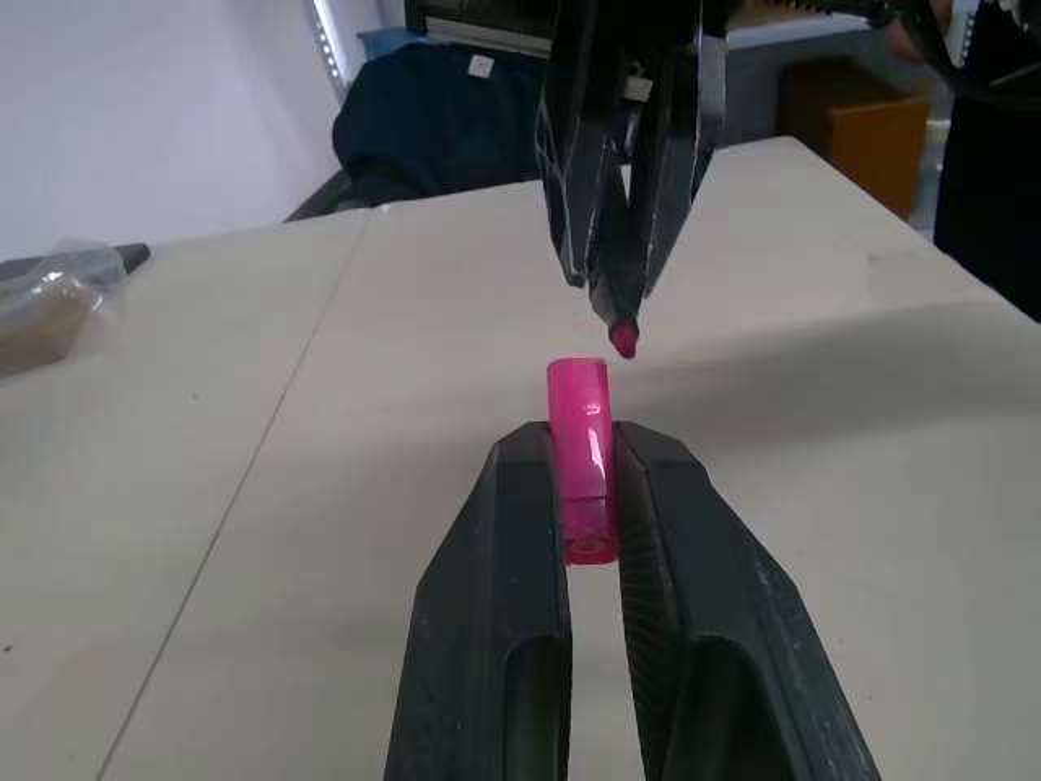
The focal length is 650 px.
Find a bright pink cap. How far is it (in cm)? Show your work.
Location: (581, 438)
Endpoints: (576, 359), (592, 563)
Span in pixels = √((592 − 576)² + (563 − 359)²) = 205 px
Real span ≈ 3.0 cm
Depth = focal length × real span ÷ span in pixels = 650 × 3.0 ÷ 205 = 9.5 cm
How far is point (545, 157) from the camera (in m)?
0.121
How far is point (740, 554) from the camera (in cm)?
6.8
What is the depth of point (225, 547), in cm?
28.0
